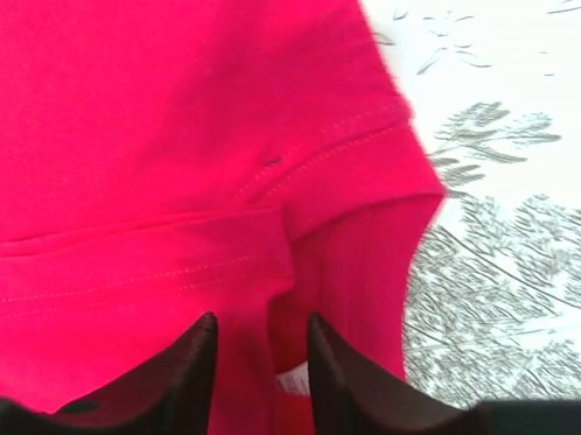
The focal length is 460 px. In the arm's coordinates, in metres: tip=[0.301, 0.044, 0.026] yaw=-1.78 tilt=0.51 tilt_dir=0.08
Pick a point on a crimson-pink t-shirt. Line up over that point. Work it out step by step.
Crimson-pink t-shirt: pixel (128, 159)
Spot straight below the gripper: (262, 317)
Error right in the image: about -0.043 m
Error up in the image: about 0.050 m
Image right, in the arm's axes = (cos(yaw), sin(yaw)) = (cos(-1.78), sin(-1.78)) = (-0.208, -0.978)
Image up, in the arm's axes = (-sin(yaw), cos(yaw)) = (0.978, -0.208)
Move = error right * image right + error up * image up = -0.043 * (-0.208, -0.978) + 0.050 * (0.978, -0.208) = (0.058, 0.032) m
Goal = tip + move = (0.301, 0.044) + (0.058, 0.032) = (0.359, 0.076) m
Length of the move = sqrt(0.058^2 + 0.032^2) = 0.066 m
Lined up already (within 0.02 m)? 0.066 >= 0.02, so no
